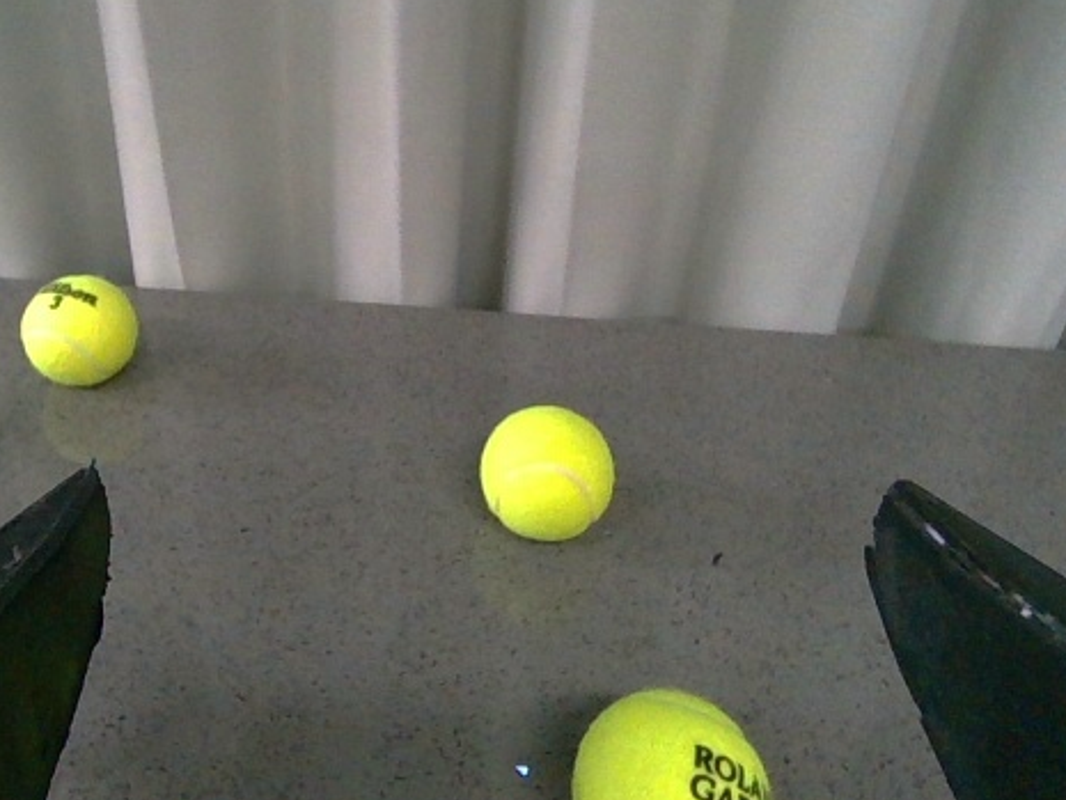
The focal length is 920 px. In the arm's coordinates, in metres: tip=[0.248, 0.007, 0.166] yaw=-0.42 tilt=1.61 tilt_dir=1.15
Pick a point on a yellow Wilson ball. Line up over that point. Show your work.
Yellow Wilson ball: pixel (665, 764)
Where the gripper would land: below the picture
Error right in the picture ≈ 0.075 m
Error up in the picture ≈ 0.114 m
Picture right, in the arm's axes = (cos(yaw), sin(yaw)) = (cos(-0.42), sin(-0.42)) = (0.913, -0.408)
Picture up, in the arm's axes = (-sin(yaw), cos(yaw)) = (0.408, 0.913)
Move = error right × picture right + error up × picture up = 0.075 × (0.913, -0.408) + 0.114 × (0.408, 0.913) = (0.115, 0.073) m
Goal = tip + move = (0.248, 0.007) + (0.115, 0.073) = (0.363, 0.080) m
Distance to move = √(0.115² + 0.073²) = 0.136 m
Lined up before moving (within 0.02 m)? 0.136 ≥ 0.02, so no
